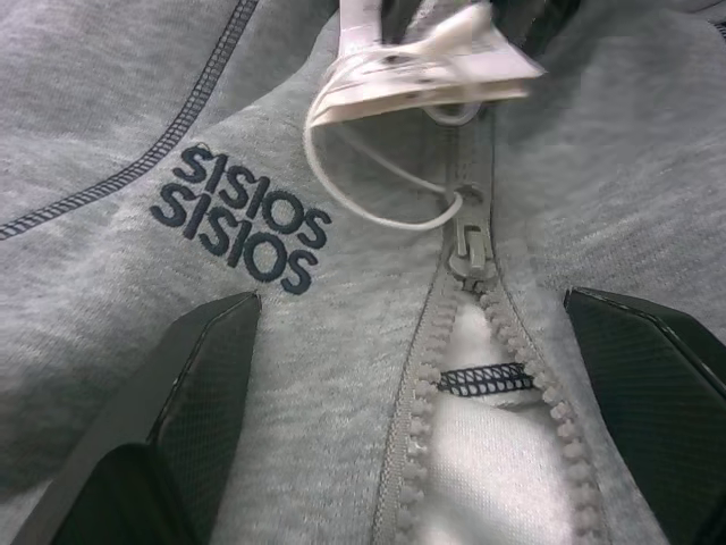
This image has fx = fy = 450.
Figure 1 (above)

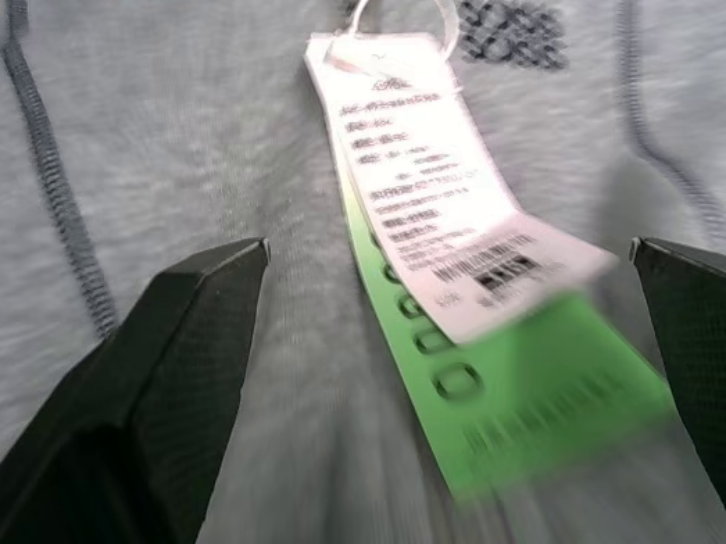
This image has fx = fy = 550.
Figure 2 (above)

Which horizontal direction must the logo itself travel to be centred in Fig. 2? left
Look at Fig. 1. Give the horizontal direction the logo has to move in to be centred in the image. right
